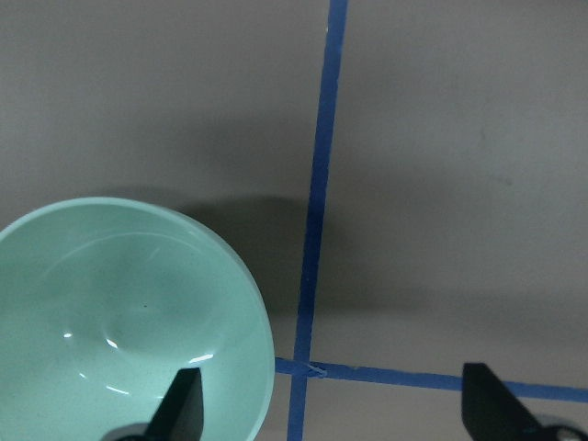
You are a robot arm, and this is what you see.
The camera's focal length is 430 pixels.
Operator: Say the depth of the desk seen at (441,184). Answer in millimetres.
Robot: 243
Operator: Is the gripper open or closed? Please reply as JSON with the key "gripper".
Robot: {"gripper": "open"}
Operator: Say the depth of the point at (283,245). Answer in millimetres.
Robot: 251
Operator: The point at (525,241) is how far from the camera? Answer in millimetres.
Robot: 249
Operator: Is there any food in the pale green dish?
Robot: No, it's empty.
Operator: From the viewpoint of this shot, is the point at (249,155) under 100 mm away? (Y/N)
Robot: N.
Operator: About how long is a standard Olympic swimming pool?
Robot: An Olympic swimming pool is 50 metres long.
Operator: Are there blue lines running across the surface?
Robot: Yes, there are.
